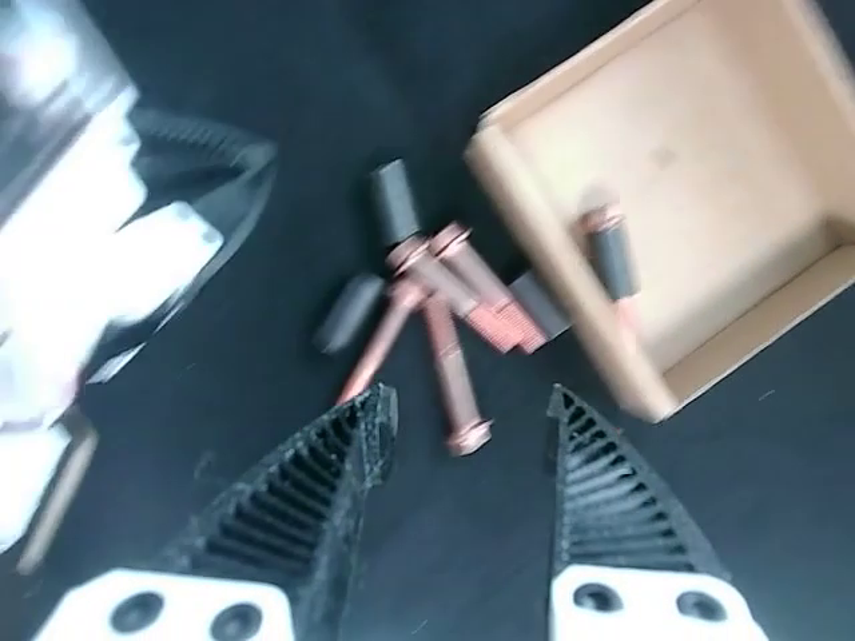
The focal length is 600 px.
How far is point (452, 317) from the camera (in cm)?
29.8
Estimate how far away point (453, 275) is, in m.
0.288
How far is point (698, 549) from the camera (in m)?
0.085
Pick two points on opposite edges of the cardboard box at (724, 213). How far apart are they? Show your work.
Actual size: about 15.9 cm
Endpoints: (606, 35), (796, 322)
Apparent size = sqrt((796 - 606)^2 + (322 - 35)^2) = 344 px
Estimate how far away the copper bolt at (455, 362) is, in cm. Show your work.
Actual size: about 7.5 cm
Endpoints: (445, 302), (471, 452)
Apparent size = sqrt((471 - 445)^2 + (452 - 302)^2) = 152 px
Distance = focal length * actual size / apparent size = 600 * 7.5 / 152 = 29.6 cm
